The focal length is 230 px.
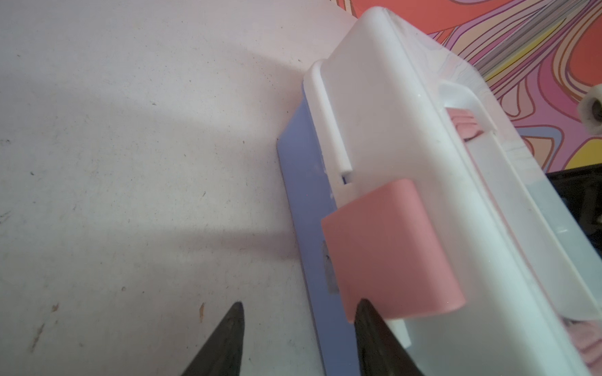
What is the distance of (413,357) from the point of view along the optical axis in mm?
99

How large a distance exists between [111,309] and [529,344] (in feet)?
0.580

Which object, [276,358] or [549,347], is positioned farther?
[276,358]

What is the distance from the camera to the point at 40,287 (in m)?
0.107

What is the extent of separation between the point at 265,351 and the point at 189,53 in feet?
0.777

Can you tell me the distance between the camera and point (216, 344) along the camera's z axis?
70 millimetres

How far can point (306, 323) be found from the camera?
164 millimetres

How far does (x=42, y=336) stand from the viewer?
0.102 metres

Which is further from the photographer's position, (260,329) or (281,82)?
(281,82)

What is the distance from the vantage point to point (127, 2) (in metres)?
0.198

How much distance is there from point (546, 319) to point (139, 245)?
0.611ft

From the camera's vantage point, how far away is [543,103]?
0.551 meters

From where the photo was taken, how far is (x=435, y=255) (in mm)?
85

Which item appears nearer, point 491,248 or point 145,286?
point 491,248

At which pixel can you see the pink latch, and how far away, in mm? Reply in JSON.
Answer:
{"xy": [390, 246], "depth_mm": 93}

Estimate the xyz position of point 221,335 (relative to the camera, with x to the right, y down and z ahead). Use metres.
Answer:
(-0.026, 0.045, 0.074)

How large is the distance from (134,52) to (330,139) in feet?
0.576

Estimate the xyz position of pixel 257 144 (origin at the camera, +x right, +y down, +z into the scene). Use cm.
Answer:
(-4.0, -3.7, 20.6)
